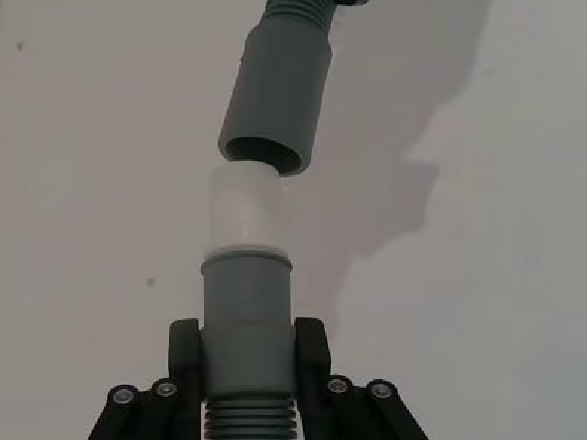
The camera's distance to point (219, 367) comes out to 0.153 m.
Between point (341, 86) and the smooth cuffs at pixel (277, 100), the one closer to the camera is the smooth cuffs at pixel (277, 100).
The actual distance between point (219, 367) and the smooth cuffs at pixel (277, 100) is close to 0.081 m.
The camera's distance to point (265, 134) comes out to 0.175 m.
In the real scene, point (341, 86) and point (431, 405) are separated by 0.150 m, point to point.
The distance between the lens and point (55, 299) is 0.360 m.
Of point (275, 109) and point (138, 289), the more remote from the camera is point (138, 289).
